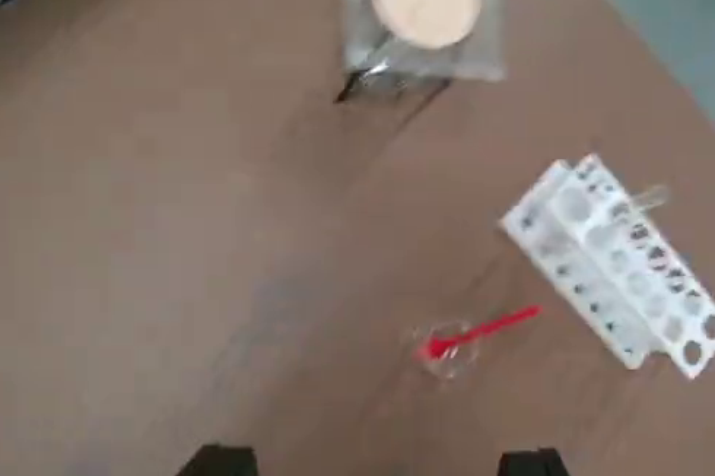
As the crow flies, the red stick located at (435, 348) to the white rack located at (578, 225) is 17 centimeters.
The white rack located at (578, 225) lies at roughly 49 centimeters from the camera.
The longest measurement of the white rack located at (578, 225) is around 24 centimeters.
